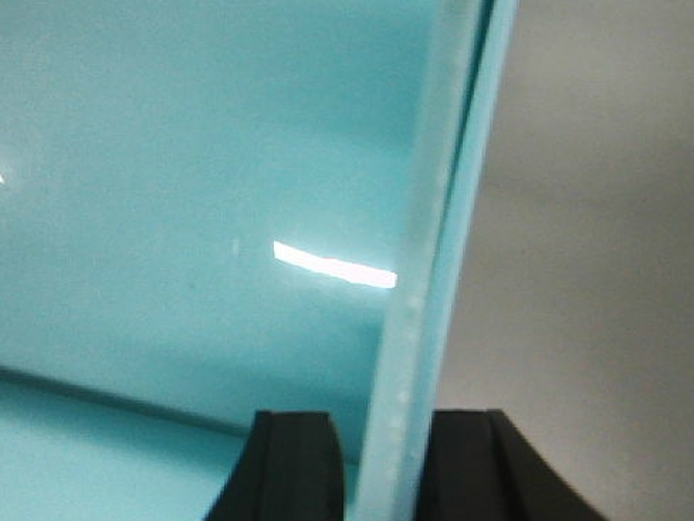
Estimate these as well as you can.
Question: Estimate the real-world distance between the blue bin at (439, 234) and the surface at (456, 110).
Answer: roughly 20 millimeters

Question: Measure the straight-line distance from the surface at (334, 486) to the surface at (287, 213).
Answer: roughly 160 millimeters

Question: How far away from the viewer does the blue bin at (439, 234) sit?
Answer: roughly 115 millimeters

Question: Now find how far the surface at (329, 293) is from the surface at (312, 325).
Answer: roughly 13 millimeters

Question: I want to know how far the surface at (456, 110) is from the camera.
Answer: roughly 114 millimeters

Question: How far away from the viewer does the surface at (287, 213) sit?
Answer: roughly 242 millimeters

